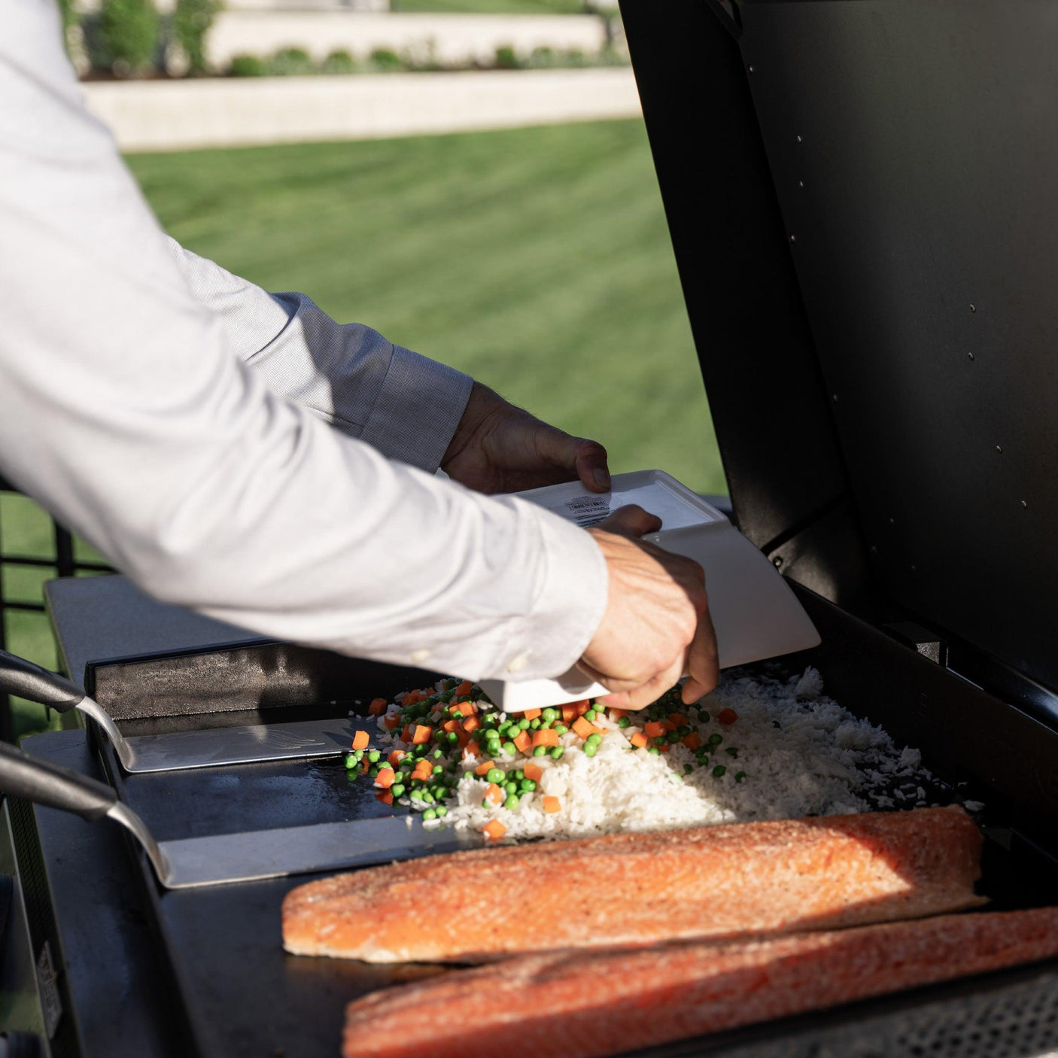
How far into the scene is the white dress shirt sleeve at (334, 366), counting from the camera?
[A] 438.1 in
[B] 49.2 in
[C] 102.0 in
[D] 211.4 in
[B] 49.2 in
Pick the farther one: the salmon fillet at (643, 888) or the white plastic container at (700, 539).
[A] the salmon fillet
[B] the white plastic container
[B] the white plastic container
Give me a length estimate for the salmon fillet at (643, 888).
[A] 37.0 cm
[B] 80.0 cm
[A] 37.0 cm
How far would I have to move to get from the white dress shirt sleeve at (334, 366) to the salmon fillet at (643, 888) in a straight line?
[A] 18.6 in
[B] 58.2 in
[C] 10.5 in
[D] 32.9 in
[A] 18.6 in
